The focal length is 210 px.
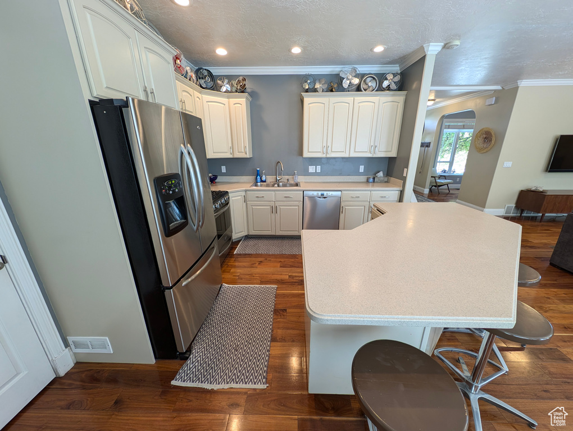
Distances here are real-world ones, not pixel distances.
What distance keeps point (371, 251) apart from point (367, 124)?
2.72m

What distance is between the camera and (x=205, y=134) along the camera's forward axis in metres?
3.16

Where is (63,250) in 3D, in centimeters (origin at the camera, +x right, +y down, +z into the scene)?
(-134, 21, 129)

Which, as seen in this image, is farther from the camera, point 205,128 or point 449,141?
point 449,141

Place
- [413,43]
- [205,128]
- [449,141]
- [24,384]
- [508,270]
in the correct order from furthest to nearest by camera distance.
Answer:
[449,141] > [205,128] > [413,43] > [24,384] > [508,270]

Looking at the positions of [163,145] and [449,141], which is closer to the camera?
[163,145]

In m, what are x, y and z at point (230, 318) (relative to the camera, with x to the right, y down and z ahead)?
(-0.51, 0.95, 1.98)

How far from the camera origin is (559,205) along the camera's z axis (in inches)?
160

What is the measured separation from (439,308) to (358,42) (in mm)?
2880

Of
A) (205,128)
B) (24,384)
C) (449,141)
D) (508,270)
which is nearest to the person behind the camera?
(508,270)

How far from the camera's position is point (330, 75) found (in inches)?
132

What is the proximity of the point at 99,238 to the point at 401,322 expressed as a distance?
161 cm

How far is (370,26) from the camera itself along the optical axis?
2129mm

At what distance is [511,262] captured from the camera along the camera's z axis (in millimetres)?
1086

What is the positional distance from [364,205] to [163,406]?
3099 mm

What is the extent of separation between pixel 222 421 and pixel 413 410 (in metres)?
1.11

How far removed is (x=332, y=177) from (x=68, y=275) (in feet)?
11.3

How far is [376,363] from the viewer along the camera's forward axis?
0.84 m

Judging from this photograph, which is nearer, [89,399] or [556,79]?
[89,399]

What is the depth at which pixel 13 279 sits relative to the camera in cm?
123

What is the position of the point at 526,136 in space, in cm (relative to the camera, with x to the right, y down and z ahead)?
(470, -155, 421)

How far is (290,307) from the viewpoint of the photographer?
2098 millimetres

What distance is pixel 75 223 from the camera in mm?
1241
